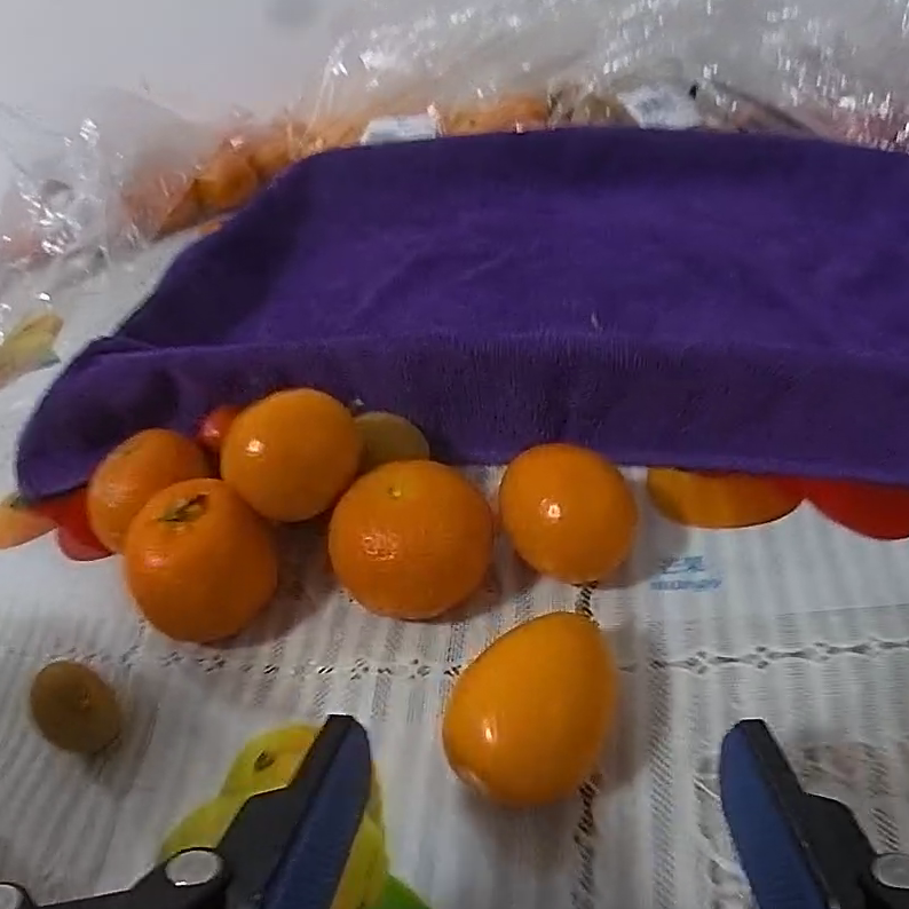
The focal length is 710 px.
Comparing how far the small brown fruit at (76, 709) and the purple towel are from the camera, the farther is the purple towel.
The estimated width of the oval orange fruit at (529, 709) is four centimetres.
Going straight from the oval orange fruit at (529, 709) to the small brown fruit at (76, 709) covers eleven centimetres.
The camera sees the oval orange fruit at (529, 709) at a depth of thirteen centimetres.
